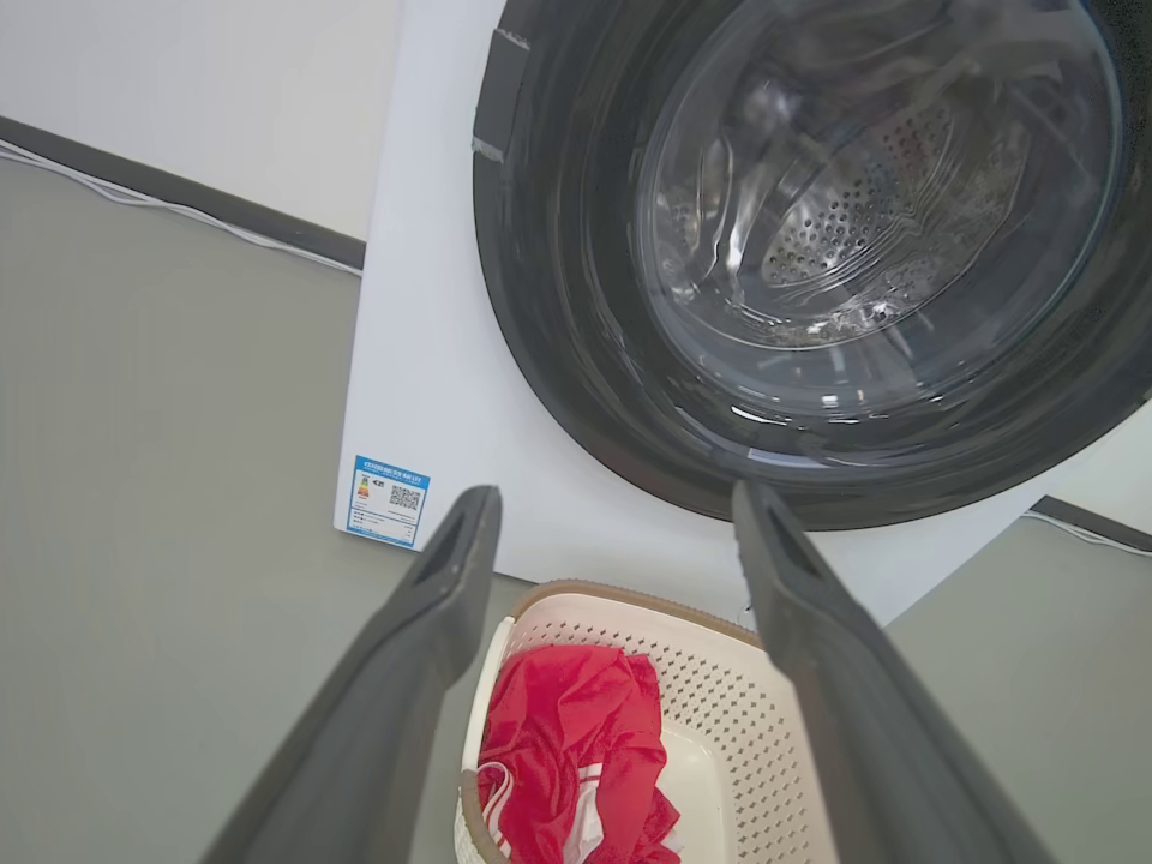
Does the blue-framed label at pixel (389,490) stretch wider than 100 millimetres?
no
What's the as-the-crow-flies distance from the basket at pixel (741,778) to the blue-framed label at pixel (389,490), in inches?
Approximately 17 inches.
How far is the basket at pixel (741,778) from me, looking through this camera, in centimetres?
Looks like 54 centimetres.
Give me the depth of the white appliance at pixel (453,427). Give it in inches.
Around 20 inches.
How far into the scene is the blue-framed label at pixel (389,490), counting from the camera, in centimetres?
Close to 55 centimetres.
